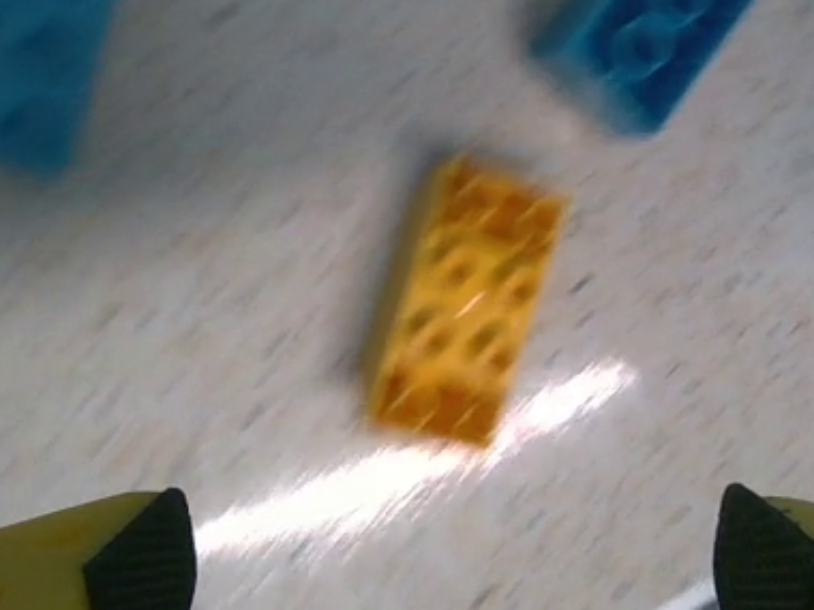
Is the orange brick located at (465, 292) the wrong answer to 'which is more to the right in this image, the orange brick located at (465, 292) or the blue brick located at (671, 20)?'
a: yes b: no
a: yes
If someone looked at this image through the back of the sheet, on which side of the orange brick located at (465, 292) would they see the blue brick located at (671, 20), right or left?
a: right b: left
b: left
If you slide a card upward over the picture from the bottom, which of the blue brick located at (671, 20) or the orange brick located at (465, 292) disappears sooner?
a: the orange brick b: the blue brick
a: the orange brick
